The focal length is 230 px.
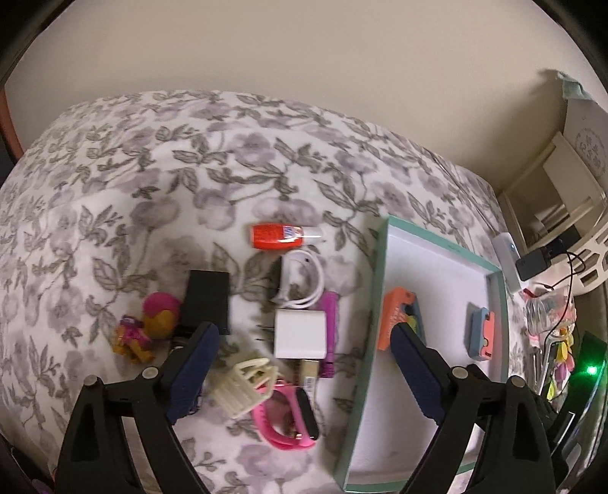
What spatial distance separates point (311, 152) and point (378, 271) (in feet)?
0.664

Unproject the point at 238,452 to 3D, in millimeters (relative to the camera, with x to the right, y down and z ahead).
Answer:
(-57, 167, 147)

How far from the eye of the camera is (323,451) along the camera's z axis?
0.161 meters

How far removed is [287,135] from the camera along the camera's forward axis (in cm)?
32.1

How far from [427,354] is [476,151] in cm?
57.4

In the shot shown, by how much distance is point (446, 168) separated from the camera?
39.4cm

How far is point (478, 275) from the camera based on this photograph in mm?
288

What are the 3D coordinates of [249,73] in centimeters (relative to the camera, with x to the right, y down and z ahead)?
(-10.6, -37.3, 34.5)

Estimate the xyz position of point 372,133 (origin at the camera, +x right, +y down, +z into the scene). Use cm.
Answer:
(13.3, -24.2, 38.2)

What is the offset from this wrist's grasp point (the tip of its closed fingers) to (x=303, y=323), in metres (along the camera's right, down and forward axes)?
(0.001, 0.016, 0.056)

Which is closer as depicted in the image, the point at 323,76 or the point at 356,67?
the point at 356,67

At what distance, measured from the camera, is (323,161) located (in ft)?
1.030

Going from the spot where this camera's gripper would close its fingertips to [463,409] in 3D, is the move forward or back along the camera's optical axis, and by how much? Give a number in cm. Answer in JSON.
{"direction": "back", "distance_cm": 8.0}

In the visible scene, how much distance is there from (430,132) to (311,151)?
0.988 ft

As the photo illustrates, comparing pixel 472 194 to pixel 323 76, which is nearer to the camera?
pixel 323 76

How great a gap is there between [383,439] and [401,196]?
0.318m

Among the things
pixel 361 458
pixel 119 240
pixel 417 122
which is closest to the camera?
pixel 361 458

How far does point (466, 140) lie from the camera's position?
1.273 ft

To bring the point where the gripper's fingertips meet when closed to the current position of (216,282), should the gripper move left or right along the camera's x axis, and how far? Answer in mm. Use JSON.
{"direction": "left", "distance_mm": 73}

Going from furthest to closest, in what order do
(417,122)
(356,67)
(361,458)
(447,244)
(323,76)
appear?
1. (417,122)
2. (323,76)
3. (356,67)
4. (447,244)
5. (361,458)

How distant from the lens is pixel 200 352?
0.089 meters

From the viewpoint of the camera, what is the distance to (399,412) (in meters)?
0.186

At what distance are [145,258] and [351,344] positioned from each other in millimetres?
228

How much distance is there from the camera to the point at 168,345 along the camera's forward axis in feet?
0.579

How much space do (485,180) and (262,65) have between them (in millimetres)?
608

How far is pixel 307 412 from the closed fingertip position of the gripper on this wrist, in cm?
7.7

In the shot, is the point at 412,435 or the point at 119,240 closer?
the point at 412,435
